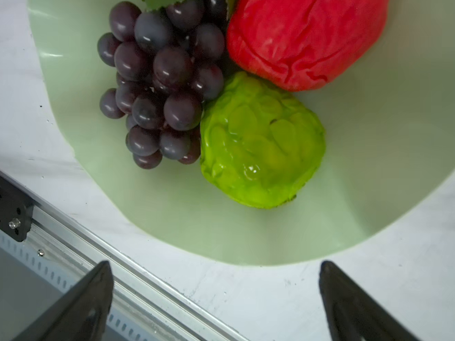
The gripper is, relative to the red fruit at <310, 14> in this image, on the left.
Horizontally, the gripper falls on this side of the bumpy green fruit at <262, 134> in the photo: left
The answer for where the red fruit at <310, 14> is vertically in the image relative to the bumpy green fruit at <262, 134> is up.
